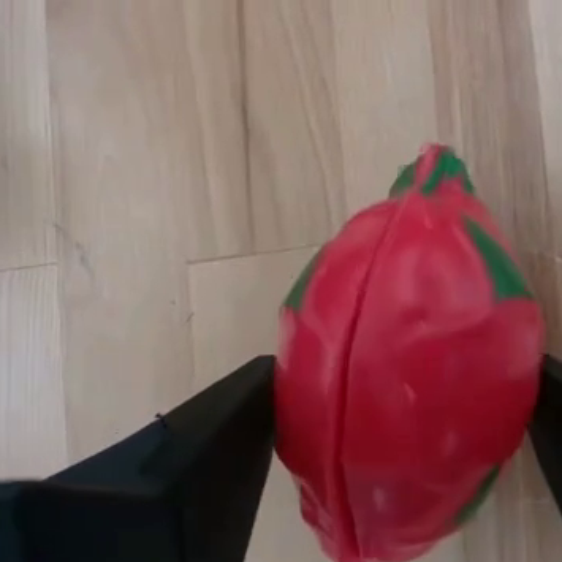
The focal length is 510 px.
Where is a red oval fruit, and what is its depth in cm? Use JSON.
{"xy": [410, 356], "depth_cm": 8.0}
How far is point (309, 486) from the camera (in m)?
0.088
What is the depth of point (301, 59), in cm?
13.1
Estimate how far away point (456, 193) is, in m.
0.090
